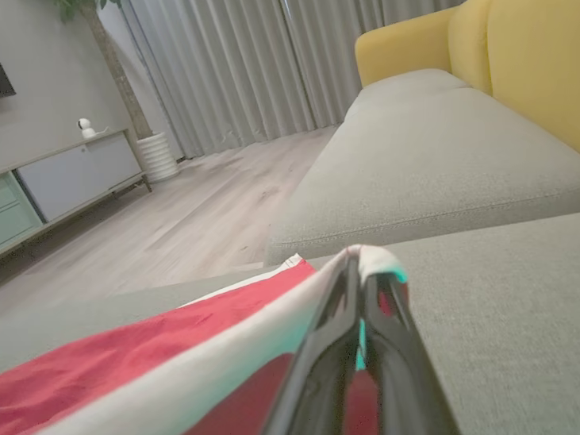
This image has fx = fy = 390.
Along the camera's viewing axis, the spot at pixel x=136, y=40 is 3873 millimetres out.
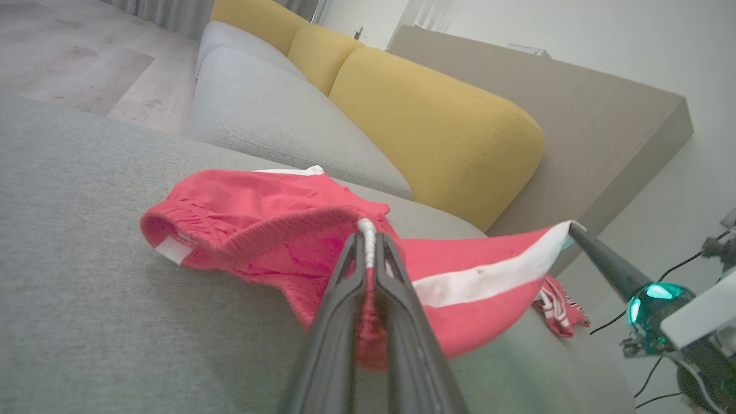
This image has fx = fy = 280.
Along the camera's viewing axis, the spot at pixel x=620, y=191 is 803 millimetres out.
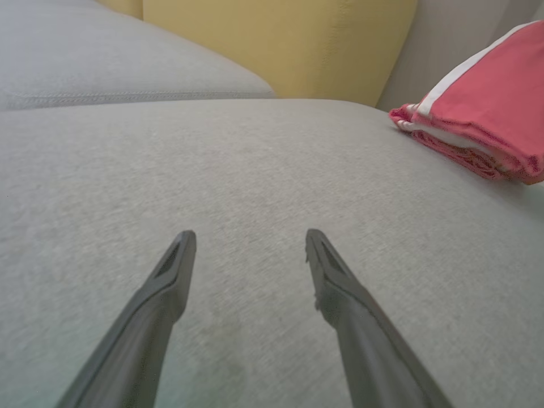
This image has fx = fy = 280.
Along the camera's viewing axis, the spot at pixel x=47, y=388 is 76 millimetres out.
